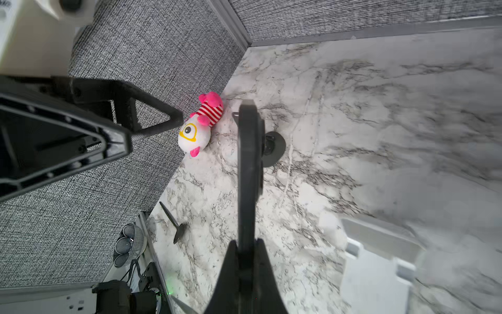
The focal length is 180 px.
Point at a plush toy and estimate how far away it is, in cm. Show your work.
Location: (194, 135)
Edges: (185, 152), (217, 94)
Size in pixels = sqrt((217 - 185)^2 + (152 - 94)^2) = 66 px
Actual size ≈ 18.7 cm
Distance from the camera = focal length * actual size / size in pixels = 180 * 18.7 / 66 = 51.0 cm
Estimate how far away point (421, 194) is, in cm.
23.4
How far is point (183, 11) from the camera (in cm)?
55.3
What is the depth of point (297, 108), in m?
0.410
